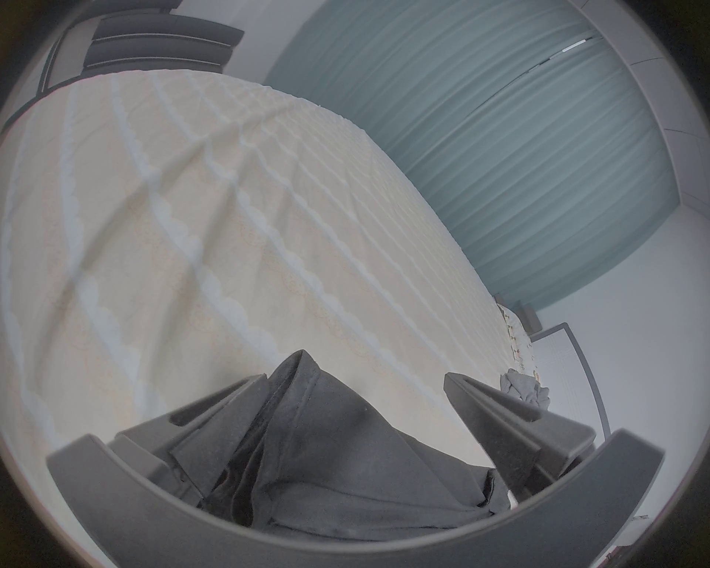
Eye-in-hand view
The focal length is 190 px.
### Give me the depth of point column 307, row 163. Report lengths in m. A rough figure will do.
~0.28 metres

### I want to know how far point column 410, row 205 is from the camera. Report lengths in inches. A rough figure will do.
~26 inches

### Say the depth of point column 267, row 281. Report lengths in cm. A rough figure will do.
~14 centimetres

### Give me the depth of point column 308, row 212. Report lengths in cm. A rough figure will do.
~23 centimetres

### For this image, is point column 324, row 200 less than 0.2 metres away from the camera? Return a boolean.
false

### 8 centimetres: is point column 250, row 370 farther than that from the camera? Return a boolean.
true

